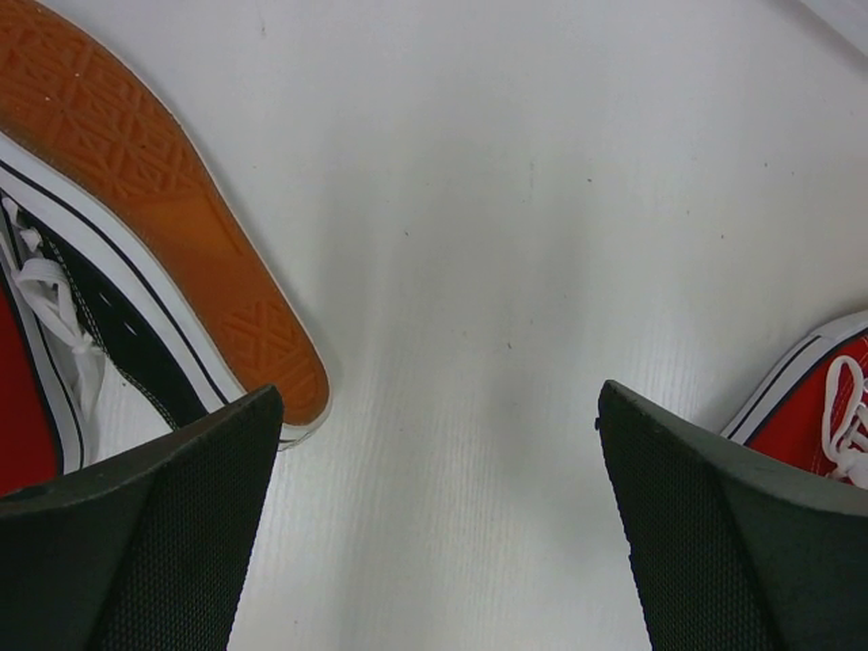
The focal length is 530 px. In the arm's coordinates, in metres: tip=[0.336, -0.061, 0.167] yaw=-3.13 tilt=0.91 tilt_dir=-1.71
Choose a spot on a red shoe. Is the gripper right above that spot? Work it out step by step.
Red shoe: at (803, 419)
Where the gripper would land: (386, 364)
Offset right in the image ≈ 0.248 m
Offset up in the image ≈ -0.036 m
Image right, in the arm's axes = (cos(yaw), sin(yaw)) = (cos(-3.13), sin(-3.13)) = (-1.000, -0.012)
Image up, in the arm's axes = (-sin(yaw), cos(yaw)) = (0.012, -1.000)
Move = offset right * image right + offset up * image up = 0.248 * (-1.000, -0.012) + (-0.036) * (0.012, -1.000) = (-0.248, 0.033) m
Target = tip + move = (0.336, -0.061) + (-0.248, 0.033) = (0.088, -0.028) m
Length of the move = sqrt((-0.248)^2 + 0.033^2) = 0.250 m
Lined up (within 0.02 m)? 0.250 >= 0.02, so no
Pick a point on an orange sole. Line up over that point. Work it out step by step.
Orange sole: at (76, 109)
Where the gripper would land: (386, 364)
Offset right in the image ≈ -0.137 m
Offset up in the image ≈ 0.113 m
Image right, in the arm's axes = (cos(yaw), sin(yaw)) = (cos(-3.13), sin(-3.13)) = (-1.000, -0.012)
Image up, in the arm's axes = (-sin(yaw), cos(yaw)) = (0.012, -1.000)
Move = offset right * image right + offset up * image up = -0.137 * (-1.000, -0.012) + 0.113 * (0.012, -1.000) = (0.138, -0.111) m
Target = tip + move = (0.336, -0.061) + (0.138, -0.111) = (0.474, -0.172) m
Length of the move = sqrt(0.138^2 + (-0.111)^2) = 0.177 m
Lined up before moving (within 0.02 m)? 0.177 >= 0.02, so no
